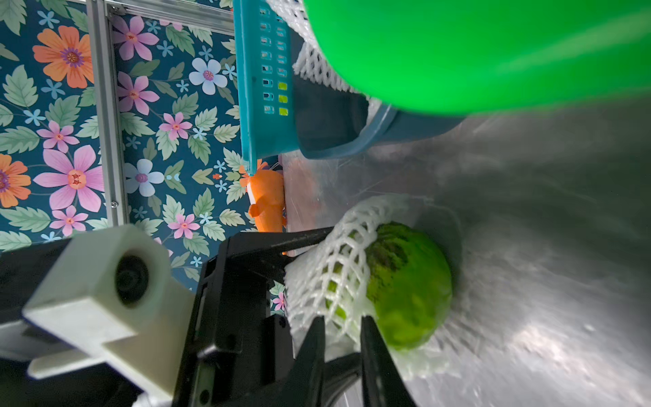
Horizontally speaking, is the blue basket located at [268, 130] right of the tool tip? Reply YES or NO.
NO
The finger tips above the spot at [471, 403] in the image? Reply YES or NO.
YES
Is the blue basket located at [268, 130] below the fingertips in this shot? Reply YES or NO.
NO
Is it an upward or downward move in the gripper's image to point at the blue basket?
up
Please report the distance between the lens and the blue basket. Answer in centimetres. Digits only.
20.3
